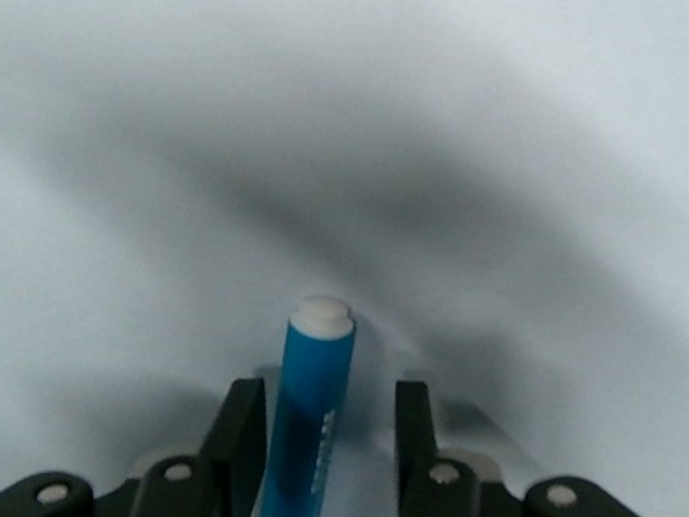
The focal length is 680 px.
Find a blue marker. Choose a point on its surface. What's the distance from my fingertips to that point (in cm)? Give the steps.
Where the fingertips would meet: at (333, 424), depth ≈ 16.4 cm
Blue marker: at (322, 327), depth ≈ 15.7 cm
Forward = object depth - fingertip depth = 15.7 - 16.4 = -0.7 cm
Right of the fingertips ≈ -0.2 cm
Down from the fingertips ≈ -2.5 cm
Distance = √(forward² + right² + down²) = √((-0.7)² + (-0.2)² + (-2.5)²) = 2.6 cm
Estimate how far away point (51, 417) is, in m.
0.174
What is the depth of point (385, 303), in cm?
16.8
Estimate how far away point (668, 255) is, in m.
0.165
